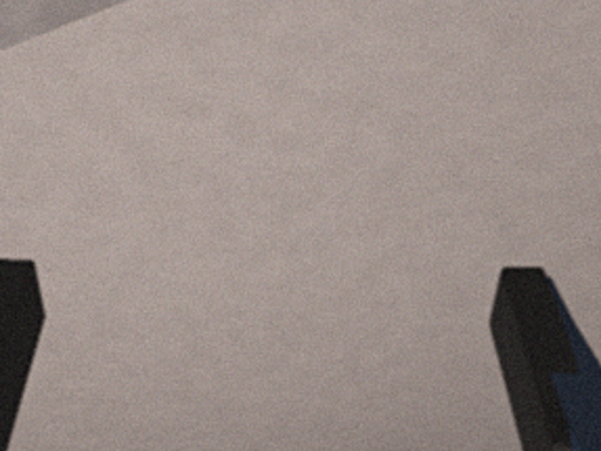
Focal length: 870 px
Distance of the spot at 15,250 from the lens? In centimeters, please. Tell me briefly. Answer: Around 169 cm.
distance camera the spot at 229,307
In centimeters, please. Tell me briefly. Answer: Estimated at 193 cm.
Where along the depth axis is the spot at 488,391, counting from the camera? In centimeters, please. Tell me briefly. Answer: About 237 cm.
If you measured straight from the spot at 334,420 to the spot at 488,391 with a ruler, what would you get? In centimeters, please. Tell me briefly. Answer: ~42 cm
What is the distance between the spot at 229,307 and the spot at 55,256, measured point to point? In centimeters, please. Tell me briefly. Answer: I'd say 41 cm.
